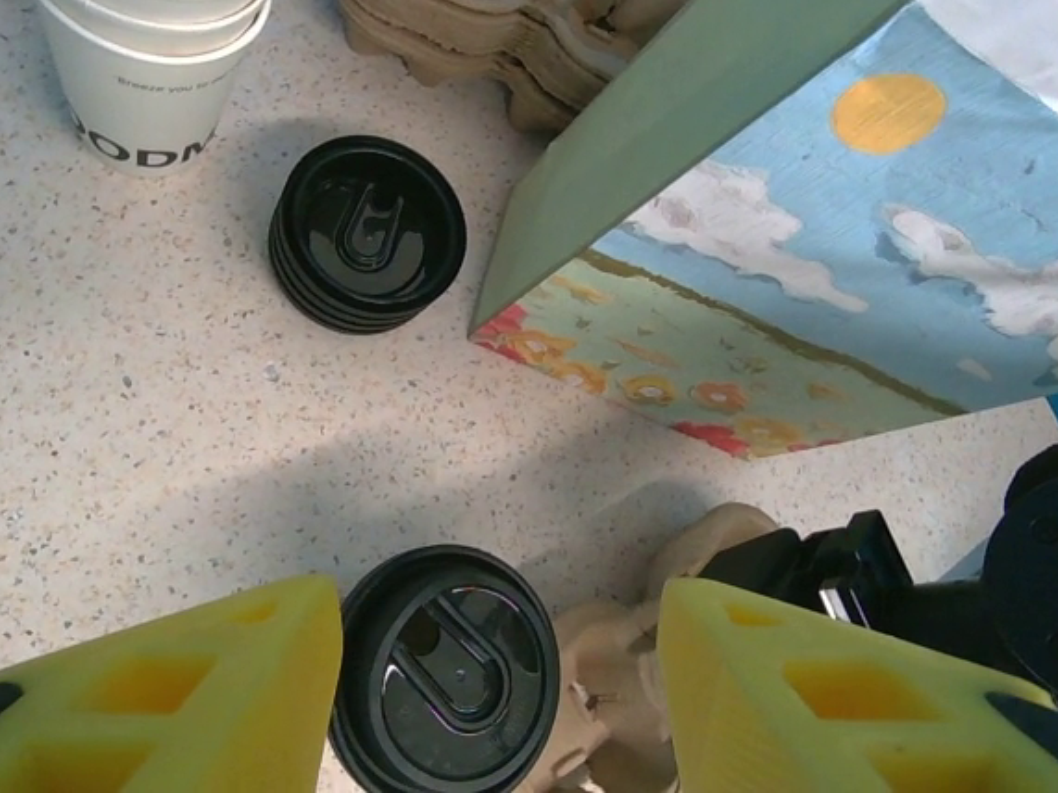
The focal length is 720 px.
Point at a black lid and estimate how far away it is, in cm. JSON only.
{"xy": [367, 226], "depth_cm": 35.4}
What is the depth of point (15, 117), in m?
0.336
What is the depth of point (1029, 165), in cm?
20.8
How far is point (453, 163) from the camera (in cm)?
44.0
